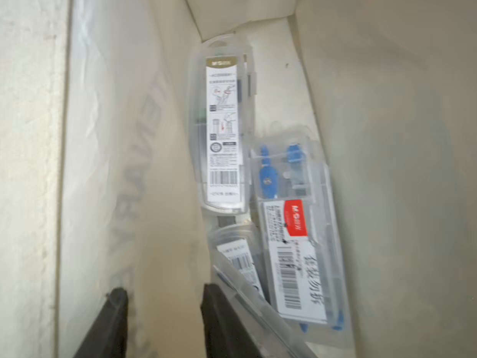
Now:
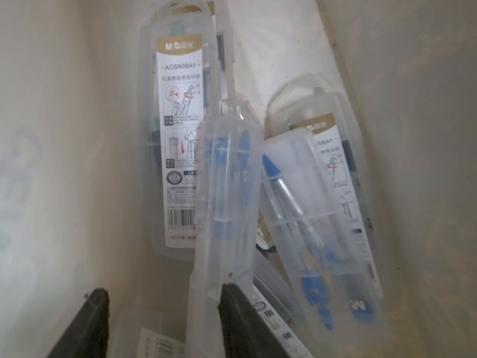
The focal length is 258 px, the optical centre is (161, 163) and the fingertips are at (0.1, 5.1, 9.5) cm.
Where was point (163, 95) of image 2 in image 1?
[210, 92]
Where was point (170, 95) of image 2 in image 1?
[214, 92]
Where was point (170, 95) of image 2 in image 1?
[215, 92]
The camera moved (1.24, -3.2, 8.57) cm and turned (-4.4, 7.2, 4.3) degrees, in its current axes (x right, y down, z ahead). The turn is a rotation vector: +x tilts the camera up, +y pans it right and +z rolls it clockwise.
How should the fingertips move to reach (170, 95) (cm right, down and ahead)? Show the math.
Match in image 1: (214, 92)
Lens distortion: small, but non-square pixels can throw off triangulation
Depth by eye ~ 16.7 cm
Right of the camera ~ 0.6 cm
Down from the camera ~ -4.1 cm
From the fingertips = (right, down, depth) - fingertips = (0.6, -4.1, 16.7) - (0.1, 5.1, 9.5) = (0.5, -9.2, 7.2) cm
If I closed now, would that point be between the fingertips? no
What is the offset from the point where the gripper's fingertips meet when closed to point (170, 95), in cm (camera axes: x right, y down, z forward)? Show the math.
Match in image 1: (215, 92)
Lens distortion: small, but non-square pixels can throw off triangulation
Depth by eye ~ 16.7 cm
Right of the camera ~ 0.6 cm
Down from the camera ~ -4.1 cm
From the fingertips = (right, down, depth) - fingertips = (0.6, -4.1, 16.7) - (0.1, 5.1, 9.5) = (0.5, -9.2, 7.2) cm
If I closed now, would that point be between the fingertips? no
